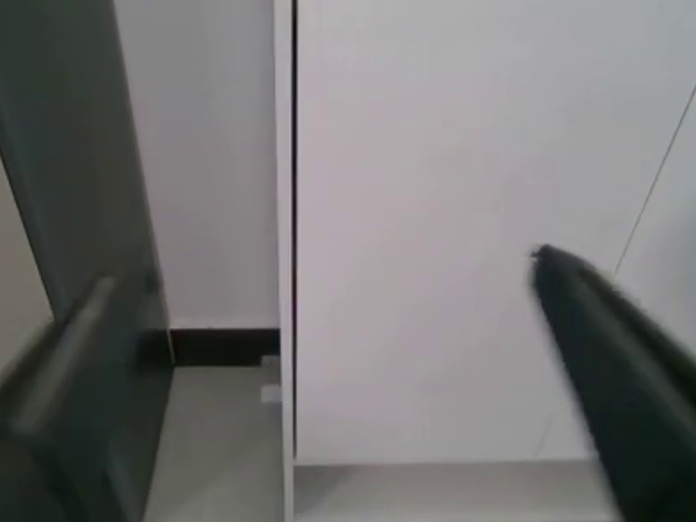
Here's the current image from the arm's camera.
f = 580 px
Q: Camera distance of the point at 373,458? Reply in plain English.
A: From the lens, the point at 373,458 is about 54.9 cm away.
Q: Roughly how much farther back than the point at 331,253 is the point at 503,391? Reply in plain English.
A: Measured from the camera, the point at 503,391 sits behind the point at 331,253 by 9.6 cm.
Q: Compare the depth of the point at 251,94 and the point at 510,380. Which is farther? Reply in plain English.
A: Comparing the point at 510,380 and the point at 251,94, the more distant object is the point at 251,94.
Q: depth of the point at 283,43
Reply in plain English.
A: The image puts the point at 283,43 at a depth of 32.5 cm.
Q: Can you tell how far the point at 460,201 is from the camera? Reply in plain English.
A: The range from the camera to the point at 460,201 is 38.5 cm.
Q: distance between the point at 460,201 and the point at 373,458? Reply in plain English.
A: From the point at 460,201 to the point at 373,458 it is 28.3 cm.
